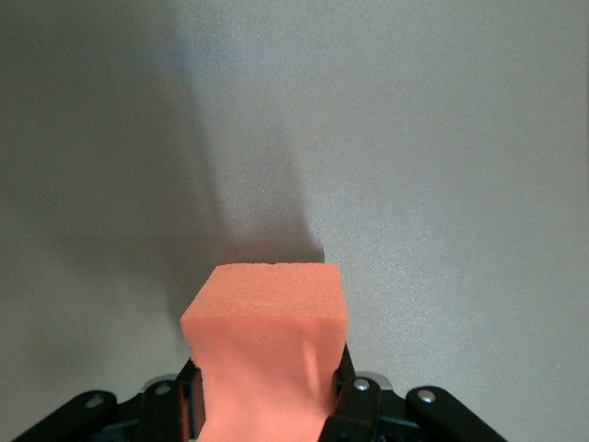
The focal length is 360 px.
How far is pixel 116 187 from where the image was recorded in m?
0.178

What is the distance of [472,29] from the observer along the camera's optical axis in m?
0.176

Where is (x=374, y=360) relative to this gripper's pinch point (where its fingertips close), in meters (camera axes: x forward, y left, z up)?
(0.038, -0.055, -0.019)

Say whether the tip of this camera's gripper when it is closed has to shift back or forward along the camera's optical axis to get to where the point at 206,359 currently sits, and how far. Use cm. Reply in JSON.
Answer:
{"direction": "back", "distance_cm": 4.3}

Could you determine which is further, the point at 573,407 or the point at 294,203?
the point at 573,407

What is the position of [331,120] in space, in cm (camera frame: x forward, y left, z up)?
(17.9, -1.8, 5.1)

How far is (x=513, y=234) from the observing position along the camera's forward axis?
195 mm

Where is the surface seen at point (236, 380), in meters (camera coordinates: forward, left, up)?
(0.122, 0.020, -0.054)

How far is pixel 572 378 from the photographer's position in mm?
211

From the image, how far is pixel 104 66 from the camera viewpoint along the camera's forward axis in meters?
0.169

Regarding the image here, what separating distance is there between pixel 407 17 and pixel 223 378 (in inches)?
7.14

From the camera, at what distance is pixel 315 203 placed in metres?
0.185

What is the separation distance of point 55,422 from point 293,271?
0.097 metres

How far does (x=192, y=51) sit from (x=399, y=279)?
6.21 inches

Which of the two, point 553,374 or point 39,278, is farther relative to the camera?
point 553,374

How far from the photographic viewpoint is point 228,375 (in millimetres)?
122

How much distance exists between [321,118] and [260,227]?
6.4 centimetres

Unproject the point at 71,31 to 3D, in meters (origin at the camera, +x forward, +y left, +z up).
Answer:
(0.166, 0.106, 0.090)

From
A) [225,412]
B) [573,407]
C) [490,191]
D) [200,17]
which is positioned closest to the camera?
[225,412]

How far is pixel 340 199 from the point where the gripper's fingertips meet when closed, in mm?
82

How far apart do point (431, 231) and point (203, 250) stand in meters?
0.121

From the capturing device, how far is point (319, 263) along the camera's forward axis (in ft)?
0.571

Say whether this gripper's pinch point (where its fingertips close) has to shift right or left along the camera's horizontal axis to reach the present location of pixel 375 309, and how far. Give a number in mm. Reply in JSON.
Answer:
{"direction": "right", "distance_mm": 55}

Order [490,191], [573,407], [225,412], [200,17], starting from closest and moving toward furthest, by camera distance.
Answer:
[225,412] → [200,17] → [490,191] → [573,407]

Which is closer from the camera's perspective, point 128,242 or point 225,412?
point 225,412

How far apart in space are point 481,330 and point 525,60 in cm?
14.7

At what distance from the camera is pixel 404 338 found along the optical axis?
0.201m
